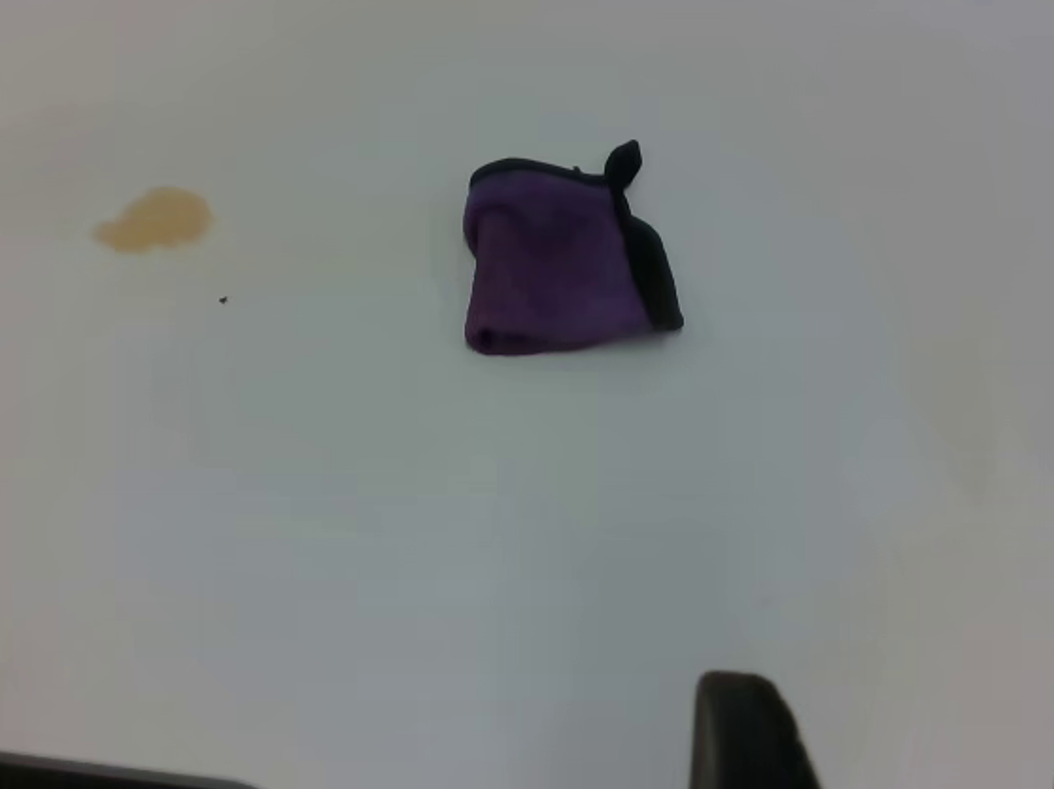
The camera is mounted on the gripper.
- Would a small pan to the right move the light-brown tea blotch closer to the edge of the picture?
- Yes
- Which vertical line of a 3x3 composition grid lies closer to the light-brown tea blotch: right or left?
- Left
